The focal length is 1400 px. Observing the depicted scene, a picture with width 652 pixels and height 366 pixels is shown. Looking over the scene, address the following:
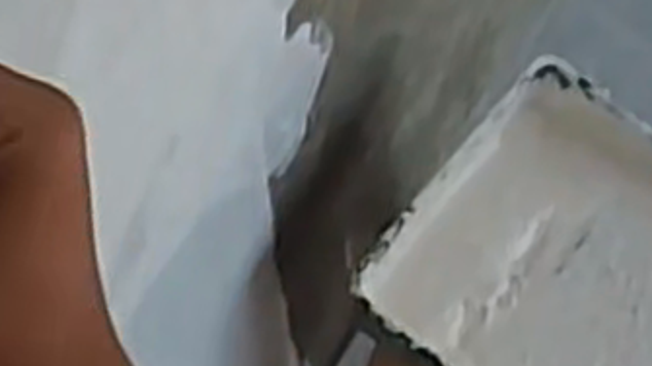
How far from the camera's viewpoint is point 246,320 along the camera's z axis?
112.6 cm

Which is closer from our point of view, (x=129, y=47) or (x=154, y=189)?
(x=129, y=47)

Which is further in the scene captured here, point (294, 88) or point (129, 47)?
point (294, 88)

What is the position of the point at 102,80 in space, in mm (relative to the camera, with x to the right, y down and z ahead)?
(-114, -52, 728)

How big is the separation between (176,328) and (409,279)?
193 mm

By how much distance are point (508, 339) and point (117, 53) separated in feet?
1.504

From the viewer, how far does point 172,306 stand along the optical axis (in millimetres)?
948

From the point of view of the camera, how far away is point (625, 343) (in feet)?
3.493

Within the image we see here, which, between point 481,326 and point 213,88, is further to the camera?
point 481,326

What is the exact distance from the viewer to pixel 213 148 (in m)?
0.905

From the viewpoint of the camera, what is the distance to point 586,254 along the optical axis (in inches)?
43.39

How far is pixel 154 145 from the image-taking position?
825 mm

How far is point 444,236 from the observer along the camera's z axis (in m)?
1.085

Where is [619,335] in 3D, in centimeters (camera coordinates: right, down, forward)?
(22.7, 11.8, 106.8)

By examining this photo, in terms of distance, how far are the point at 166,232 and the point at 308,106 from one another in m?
0.194

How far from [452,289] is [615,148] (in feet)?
0.611

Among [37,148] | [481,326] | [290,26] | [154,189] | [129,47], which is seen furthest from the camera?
[481,326]

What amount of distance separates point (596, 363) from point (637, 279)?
0.080m

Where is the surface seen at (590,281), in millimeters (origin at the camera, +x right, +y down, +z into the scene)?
(209, 77, 1093)

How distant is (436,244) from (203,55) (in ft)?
1.051

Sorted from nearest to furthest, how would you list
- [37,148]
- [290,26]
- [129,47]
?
[37,148]
[129,47]
[290,26]

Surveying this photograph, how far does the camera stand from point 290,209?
1.119 metres

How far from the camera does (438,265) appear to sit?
1079 mm
